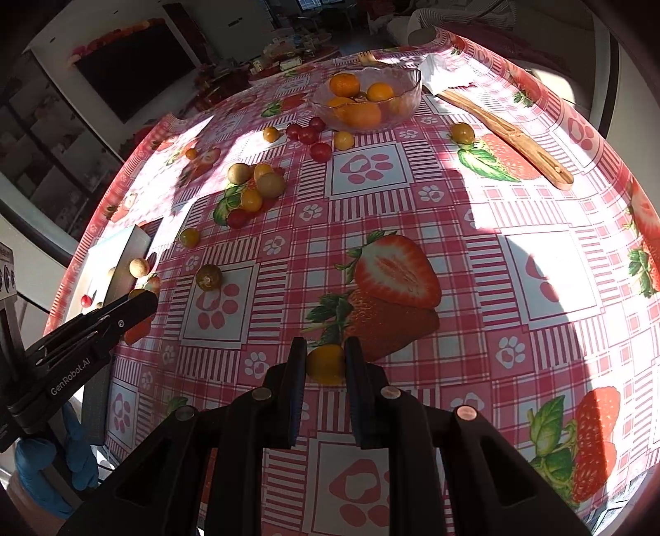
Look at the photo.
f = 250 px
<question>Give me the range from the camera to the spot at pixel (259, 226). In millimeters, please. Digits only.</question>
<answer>216</answer>
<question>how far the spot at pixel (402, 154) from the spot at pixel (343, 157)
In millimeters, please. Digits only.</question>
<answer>57</answer>
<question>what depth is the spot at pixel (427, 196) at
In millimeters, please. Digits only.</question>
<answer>173</answer>
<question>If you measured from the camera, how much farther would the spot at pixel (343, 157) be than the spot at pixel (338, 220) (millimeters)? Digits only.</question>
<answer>37</answer>
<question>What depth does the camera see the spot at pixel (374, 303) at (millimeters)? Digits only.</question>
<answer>150</answer>
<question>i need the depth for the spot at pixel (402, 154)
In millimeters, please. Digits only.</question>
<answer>202</answer>
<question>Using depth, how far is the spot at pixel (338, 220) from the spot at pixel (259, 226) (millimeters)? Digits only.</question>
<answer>73</answer>
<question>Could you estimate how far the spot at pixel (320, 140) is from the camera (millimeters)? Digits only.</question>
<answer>253</answer>
